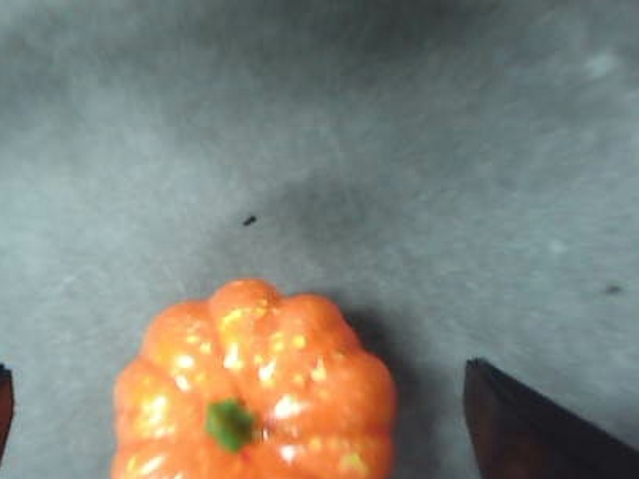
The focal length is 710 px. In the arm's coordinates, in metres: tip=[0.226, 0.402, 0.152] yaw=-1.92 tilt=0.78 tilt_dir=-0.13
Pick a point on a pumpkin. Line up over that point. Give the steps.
Pumpkin: pixel (254, 429)
Spot straight below the gripper: (291, 425)
Error right in the picture ~ -0.010 m
Error up in the picture ~ -0.001 m
Picture right, in the arm's axes = (cos(yaw), sin(yaw)) = (cos(-1.92), sin(-1.92)) = (-0.342, -0.940)
Picture up, in the arm's axes = (-sin(yaw), cos(yaw)) = (0.940, -0.342)
Move = error right * picture right + error up * picture up = -0.010 * (-0.342, -0.940) + (-0.001) * (0.940, -0.342) = (0.002, 0.010) m
New position = tip + move = (0.226, 0.402) + (0.002, 0.010) = (0.228, 0.412) m
Distance to move = sqrt(0.002**2 + 0.010**2) = 0.010 m
Lined up before moving (within 0.02 m)? 0.010 < 0.02, so yes
